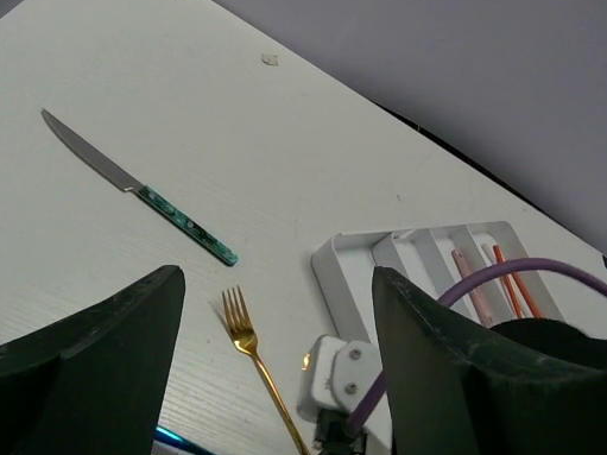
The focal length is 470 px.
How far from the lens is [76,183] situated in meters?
0.419

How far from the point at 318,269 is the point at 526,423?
450 millimetres

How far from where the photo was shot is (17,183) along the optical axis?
39.1 centimetres

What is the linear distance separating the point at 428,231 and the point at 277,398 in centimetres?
29.6

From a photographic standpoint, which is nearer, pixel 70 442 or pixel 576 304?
pixel 70 442

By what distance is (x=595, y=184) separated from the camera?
32.06 inches

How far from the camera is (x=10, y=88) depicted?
0.431m

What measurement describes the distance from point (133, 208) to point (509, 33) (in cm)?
55.7

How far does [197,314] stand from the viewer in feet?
1.366

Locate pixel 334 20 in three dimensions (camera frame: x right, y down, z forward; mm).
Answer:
(45, -304, 682)

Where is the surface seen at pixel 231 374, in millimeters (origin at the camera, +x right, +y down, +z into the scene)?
(-63, 128, 404)

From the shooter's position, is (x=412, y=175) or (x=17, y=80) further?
(x=412, y=175)

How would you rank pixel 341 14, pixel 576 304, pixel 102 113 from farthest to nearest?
pixel 576 304, pixel 341 14, pixel 102 113

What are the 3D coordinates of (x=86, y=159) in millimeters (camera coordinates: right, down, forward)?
(-205, -64, 433)

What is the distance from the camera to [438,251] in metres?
0.587

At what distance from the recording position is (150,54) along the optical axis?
54.7 cm

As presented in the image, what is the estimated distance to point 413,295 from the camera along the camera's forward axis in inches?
4.51

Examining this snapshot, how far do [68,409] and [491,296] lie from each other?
2.033ft

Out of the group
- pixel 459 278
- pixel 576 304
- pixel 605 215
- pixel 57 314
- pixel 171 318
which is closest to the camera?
pixel 171 318

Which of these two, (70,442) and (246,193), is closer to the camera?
(70,442)

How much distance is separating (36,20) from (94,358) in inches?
20.98

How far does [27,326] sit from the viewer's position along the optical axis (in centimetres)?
34.2

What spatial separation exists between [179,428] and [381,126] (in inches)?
20.63
